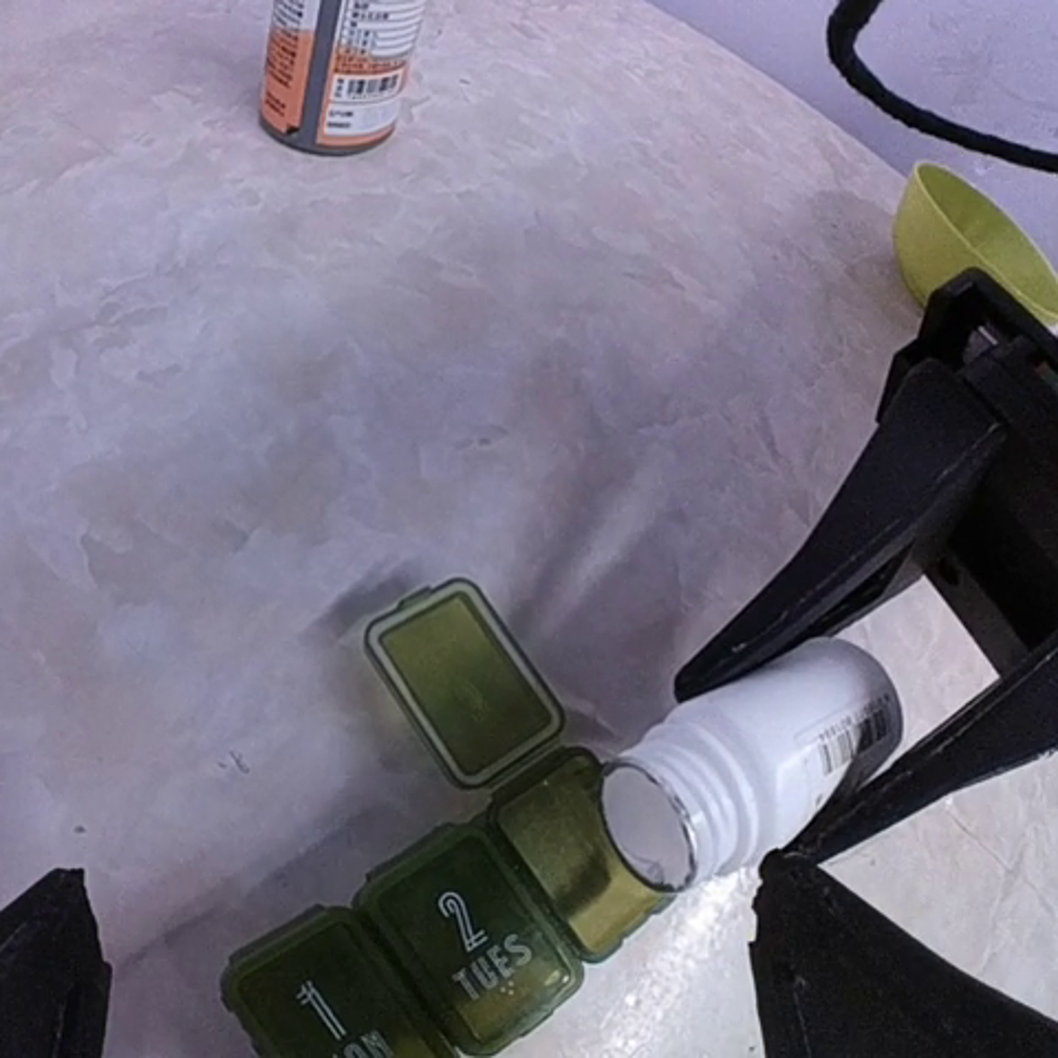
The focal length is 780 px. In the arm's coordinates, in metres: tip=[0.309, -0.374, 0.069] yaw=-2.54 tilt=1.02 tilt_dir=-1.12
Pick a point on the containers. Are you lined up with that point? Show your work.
Containers: at (459, 940)
Going straight down, the gripper lands at: (377, 926)
Gap right in the image ≈ 0.015 m
Gap up in the image ≈ -0.003 m
Image right, in the arm's axes = (cos(yaw), sin(yaw)) = (cos(-2.54), sin(-2.54)) = (-0.824, -0.566)
Image up, in the arm's axes = (-sin(yaw), cos(yaw)) = (0.566, -0.824)
Move = gap right · image right + gap up · image up = 0.015 · (-0.824, -0.566) + (-0.003) · (0.566, -0.824) = (-0.014, -0.006) m
Target = tip + move = (0.309, -0.374) + (-0.014, -0.006) = (0.295, -0.380) m
Distance to move = √((-0.014)² + (-0.006)²) = 0.015 m
Lined up (within 0.02 m)? 0.015 < 0.02, so yes
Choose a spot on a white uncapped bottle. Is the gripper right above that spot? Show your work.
White uncapped bottle: at (763, 763)
Going straight down, the gripper lands at: (377, 926)
Gap right in the image ≈ 0.056 m
Gap up in the image ≈ 0.020 m
Image right, in the arm's axes = (cos(yaw), sin(yaw)) = (cos(-2.54), sin(-2.54)) = (-0.824, -0.566)
Image up, in the arm's axes = (-sin(yaw), cos(yaw)) = (0.566, -0.824)
Move = gap right · image right + gap up · image up = 0.056 · (-0.824, -0.566) + 0.020 · (0.566, -0.824) = (-0.035, -0.048) m
Target = tip + move = (0.309, -0.374) + (-0.035, -0.048) = (0.274, -0.422) m
Distance to move = √((-0.035)² + (-0.048)²) = 0.059 m
Lined up (within 0.02 m)? 0.059 ≥ 0.02, so no
